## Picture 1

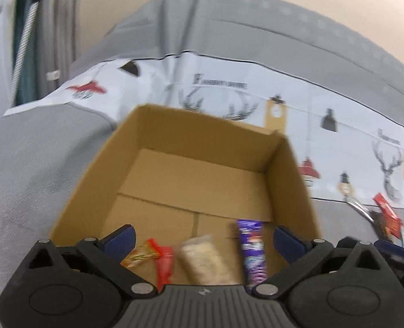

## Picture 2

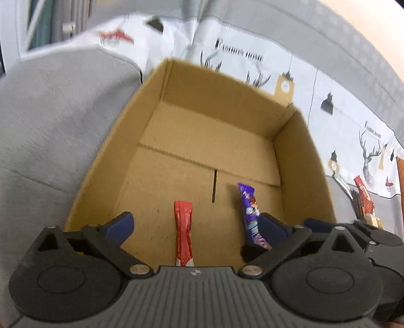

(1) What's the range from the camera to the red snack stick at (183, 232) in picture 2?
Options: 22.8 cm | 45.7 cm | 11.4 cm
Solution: 22.8 cm
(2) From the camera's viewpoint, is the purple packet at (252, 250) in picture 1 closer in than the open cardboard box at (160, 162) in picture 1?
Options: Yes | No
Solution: Yes
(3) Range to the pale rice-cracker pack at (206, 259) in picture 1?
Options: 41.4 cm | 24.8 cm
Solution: 24.8 cm
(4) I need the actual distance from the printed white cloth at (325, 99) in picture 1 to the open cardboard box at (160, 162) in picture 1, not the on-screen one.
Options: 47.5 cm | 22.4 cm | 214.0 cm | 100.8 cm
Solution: 47.5 cm
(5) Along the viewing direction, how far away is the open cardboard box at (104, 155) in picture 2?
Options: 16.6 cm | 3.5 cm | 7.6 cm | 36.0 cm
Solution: 16.6 cm
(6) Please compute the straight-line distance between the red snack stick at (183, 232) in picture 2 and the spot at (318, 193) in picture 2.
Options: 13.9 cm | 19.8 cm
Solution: 19.8 cm
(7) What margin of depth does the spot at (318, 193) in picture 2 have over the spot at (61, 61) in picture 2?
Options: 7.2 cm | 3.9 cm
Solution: 7.2 cm
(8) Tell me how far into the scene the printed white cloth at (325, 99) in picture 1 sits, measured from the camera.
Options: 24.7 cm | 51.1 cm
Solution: 51.1 cm
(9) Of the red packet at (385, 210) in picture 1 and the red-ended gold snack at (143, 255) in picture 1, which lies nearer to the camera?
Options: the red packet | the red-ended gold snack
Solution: the red-ended gold snack
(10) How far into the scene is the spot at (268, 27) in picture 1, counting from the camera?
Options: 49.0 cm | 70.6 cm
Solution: 49.0 cm
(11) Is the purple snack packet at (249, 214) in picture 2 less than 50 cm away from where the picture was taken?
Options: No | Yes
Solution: Yes
